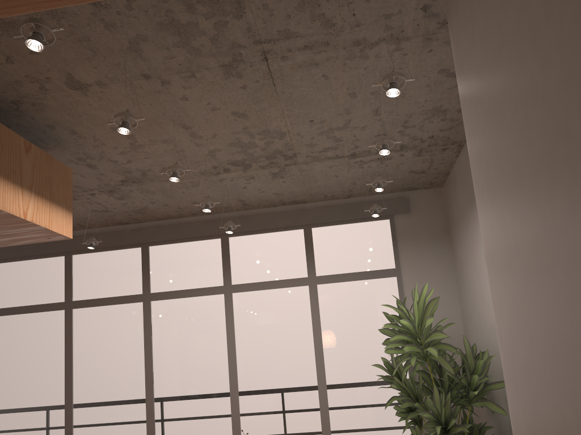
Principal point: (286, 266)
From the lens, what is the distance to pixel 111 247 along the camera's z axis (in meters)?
6.29

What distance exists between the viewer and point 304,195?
575cm

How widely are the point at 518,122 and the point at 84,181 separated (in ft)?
14.2

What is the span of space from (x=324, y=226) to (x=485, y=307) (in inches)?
84.0

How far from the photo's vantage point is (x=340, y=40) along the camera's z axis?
9.78ft

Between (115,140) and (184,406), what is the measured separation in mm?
3218

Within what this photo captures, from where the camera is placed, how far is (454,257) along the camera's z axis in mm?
5625

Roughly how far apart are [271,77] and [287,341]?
3270mm

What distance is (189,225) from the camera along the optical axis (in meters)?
6.17

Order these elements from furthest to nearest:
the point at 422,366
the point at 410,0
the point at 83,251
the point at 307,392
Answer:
the point at 83,251, the point at 307,392, the point at 422,366, the point at 410,0

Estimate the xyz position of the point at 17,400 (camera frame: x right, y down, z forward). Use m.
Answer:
(-3.30, 1.65, 6.12)

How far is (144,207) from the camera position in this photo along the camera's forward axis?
18.8ft

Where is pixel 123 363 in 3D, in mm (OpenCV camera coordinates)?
(-1958, 1178, 6019)

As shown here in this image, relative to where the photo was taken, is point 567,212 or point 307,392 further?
point 307,392

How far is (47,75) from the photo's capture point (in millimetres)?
3081

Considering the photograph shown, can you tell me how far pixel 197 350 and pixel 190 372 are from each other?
274 mm

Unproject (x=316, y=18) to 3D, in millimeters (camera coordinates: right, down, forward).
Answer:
(164, -1371, 2773)

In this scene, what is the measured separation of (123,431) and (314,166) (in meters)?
3.77

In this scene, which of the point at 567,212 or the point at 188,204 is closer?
the point at 567,212

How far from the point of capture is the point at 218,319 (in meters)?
5.96

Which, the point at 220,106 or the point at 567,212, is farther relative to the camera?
the point at 220,106

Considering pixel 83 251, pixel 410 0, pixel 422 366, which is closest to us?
pixel 410 0

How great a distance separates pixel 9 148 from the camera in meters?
3.27
